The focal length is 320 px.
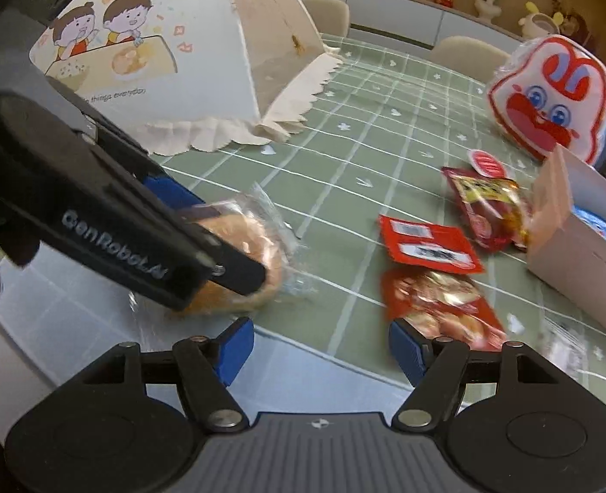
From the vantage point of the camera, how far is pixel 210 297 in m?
0.16

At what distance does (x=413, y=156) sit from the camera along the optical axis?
0.33m

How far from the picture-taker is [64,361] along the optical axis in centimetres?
14.2

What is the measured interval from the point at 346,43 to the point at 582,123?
50.8cm

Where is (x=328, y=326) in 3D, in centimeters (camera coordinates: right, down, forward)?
(1.4, 4.6, 18.2)

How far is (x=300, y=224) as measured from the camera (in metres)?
0.23

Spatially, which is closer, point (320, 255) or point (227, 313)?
point (227, 313)

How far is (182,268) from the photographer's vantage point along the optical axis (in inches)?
3.61

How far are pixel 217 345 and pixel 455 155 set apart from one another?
360 millimetres

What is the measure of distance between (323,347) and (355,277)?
2.18 inches

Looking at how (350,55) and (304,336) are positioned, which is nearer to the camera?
(304,336)

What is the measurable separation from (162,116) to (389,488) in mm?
337

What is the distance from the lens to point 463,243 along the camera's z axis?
228 mm

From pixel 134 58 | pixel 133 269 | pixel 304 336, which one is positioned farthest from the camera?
pixel 134 58

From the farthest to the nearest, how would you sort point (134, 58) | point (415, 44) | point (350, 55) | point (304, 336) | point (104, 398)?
point (415, 44)
point (350, 55)
point (134, 58)
point (304, 336)
point (104, 398)

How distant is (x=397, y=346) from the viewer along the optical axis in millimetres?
116

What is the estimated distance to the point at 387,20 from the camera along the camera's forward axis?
109.4cm

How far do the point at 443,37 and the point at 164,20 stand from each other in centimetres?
123.9

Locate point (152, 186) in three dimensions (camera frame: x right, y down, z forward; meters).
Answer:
(-0.079, -0.031, 0.155)

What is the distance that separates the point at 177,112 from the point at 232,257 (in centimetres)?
22.9

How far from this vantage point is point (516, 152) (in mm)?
405

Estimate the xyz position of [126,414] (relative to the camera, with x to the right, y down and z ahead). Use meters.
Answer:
(-0.036, 0.034, 0.052)

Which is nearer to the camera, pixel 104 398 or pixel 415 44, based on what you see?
pixel 104 398
